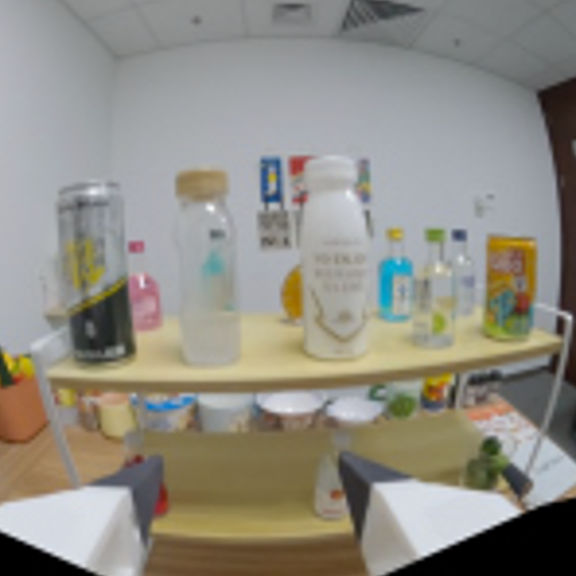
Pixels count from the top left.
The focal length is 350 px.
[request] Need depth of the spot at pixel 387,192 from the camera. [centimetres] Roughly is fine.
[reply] approximately 207 centimetres
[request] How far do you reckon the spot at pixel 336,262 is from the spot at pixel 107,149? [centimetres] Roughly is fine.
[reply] approximately 215 centimetres
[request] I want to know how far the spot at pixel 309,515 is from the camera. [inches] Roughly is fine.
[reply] approximately 11 inches
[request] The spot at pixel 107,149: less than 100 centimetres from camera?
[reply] nope
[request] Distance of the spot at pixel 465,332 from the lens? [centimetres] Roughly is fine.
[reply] approximately 30 centimetres
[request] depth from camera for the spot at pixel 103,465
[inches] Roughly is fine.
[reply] approximately 21 inches
